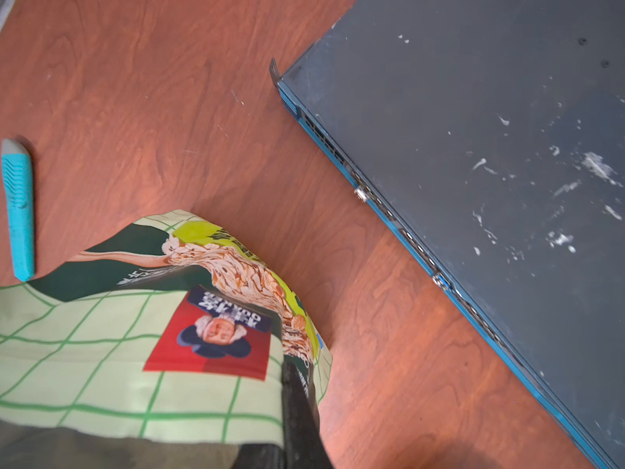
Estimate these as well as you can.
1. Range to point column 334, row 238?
Roughly 27.5 cm from the viewpoint.
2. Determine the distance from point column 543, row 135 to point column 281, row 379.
Just about 27.1 cm.
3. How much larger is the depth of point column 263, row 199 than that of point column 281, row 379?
It's 20.4 cm farther away.
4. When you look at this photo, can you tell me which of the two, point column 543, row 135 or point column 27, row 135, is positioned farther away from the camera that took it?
Point column 27, row 135 is more distant.
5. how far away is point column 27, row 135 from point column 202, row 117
Just about 22.6 cm.
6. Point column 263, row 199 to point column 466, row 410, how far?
Straight line: 27.8 cm.
